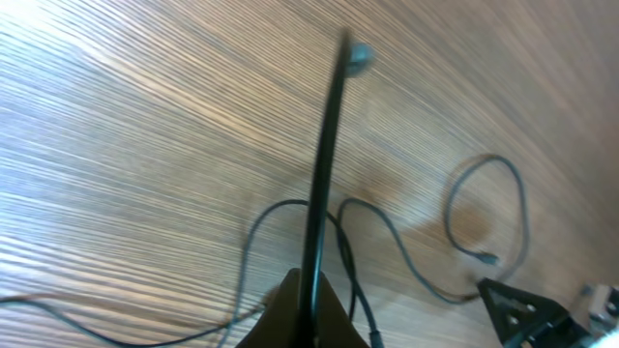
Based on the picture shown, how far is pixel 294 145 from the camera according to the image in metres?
0.257

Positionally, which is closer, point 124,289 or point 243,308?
point 124,289

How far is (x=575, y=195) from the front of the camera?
0.443 meters

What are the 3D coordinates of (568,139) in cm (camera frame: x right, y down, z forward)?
(33.3, -4.5, 40.0)

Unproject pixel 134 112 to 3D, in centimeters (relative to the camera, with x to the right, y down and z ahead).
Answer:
(-11.6, -4.1, 20.7)

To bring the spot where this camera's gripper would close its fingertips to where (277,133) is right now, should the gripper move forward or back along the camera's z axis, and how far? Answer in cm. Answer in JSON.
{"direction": "forward", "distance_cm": 15.4}

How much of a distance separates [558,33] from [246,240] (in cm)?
39.5

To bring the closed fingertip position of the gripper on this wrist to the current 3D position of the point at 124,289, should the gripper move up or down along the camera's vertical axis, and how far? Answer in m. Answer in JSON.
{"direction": "down", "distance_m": 0.054}

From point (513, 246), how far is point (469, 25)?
0.294 meters

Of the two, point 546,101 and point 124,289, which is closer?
point 124,289

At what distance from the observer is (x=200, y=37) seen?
0.210m

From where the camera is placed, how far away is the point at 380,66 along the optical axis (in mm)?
267

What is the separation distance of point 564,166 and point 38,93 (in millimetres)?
551

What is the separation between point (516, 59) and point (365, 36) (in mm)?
187

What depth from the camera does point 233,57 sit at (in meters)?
0.221

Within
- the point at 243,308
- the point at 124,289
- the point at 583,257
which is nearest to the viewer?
the point at 124,289

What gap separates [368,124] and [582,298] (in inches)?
22.20

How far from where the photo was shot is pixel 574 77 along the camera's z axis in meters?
0.370

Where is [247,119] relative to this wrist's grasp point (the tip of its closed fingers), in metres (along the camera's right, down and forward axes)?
(-0.047, -0.075, 0.141)

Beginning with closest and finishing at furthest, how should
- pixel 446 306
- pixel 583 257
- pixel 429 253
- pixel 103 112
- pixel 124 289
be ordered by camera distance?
1. pixel 103 112
2. pixel 124 289
3. pixel 429 253
4. pixel 446 306
5. pixel 583 257

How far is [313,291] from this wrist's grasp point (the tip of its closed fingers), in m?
0.021

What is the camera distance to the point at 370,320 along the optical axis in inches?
13.80

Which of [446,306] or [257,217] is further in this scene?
[446,306]

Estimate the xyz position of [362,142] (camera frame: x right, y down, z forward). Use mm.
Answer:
(47, -29, 282)

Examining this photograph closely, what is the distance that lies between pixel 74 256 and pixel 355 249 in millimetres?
231

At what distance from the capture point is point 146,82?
205 mm

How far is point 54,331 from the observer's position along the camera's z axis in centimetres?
22.6
